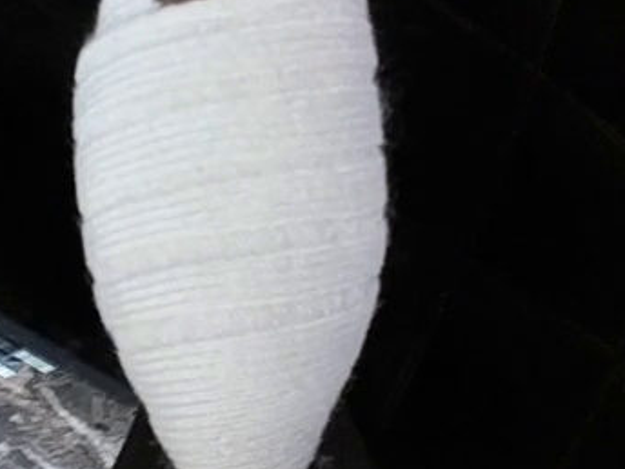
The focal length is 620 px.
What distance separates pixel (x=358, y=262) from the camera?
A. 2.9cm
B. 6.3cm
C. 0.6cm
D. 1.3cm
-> B
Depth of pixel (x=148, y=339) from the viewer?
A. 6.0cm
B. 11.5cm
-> A
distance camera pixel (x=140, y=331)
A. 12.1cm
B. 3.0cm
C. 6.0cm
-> C
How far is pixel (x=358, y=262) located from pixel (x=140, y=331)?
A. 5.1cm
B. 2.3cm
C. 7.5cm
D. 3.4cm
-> B
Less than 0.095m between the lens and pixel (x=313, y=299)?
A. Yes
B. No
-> A
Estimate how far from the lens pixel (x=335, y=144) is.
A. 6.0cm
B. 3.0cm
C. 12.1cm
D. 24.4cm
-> A
